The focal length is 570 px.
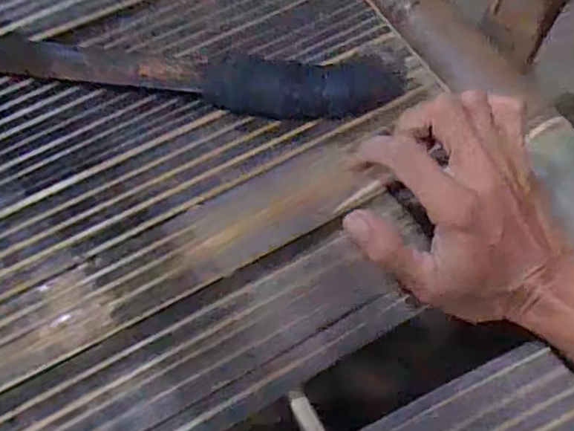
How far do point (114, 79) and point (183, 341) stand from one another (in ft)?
0.657

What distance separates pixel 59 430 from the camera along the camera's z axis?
1.077 feet

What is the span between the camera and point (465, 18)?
427mm

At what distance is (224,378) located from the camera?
0.338m

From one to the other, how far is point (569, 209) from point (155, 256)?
0.268m

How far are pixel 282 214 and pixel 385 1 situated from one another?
19.3 cm

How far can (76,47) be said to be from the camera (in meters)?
0.427

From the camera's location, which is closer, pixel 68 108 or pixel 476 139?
pixel 476 139

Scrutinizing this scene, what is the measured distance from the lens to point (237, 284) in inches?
14.20

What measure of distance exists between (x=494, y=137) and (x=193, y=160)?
205mm

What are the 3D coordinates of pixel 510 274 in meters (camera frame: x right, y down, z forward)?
(0.127, 0.034, 0.322)

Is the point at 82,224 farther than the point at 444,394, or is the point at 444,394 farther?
the point at 82,224

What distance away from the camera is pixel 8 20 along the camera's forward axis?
45.0 centimetres

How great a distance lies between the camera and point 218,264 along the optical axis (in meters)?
0.368

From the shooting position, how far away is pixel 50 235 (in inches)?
15.09

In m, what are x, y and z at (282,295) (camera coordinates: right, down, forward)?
(-0.003, 0.050, 0.356)

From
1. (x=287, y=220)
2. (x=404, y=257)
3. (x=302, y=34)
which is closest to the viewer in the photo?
(x=404, y=257)

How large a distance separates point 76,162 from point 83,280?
0.093 m

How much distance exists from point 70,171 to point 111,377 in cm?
15.5

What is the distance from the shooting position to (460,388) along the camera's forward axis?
0.333 meters

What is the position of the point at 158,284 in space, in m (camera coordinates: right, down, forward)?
(-0.083, 0.044, 0.363)

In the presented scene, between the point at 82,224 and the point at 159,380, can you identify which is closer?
the point at 159,380

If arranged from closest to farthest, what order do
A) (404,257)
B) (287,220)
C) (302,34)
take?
(404,257)
(287,220)
(302,34)
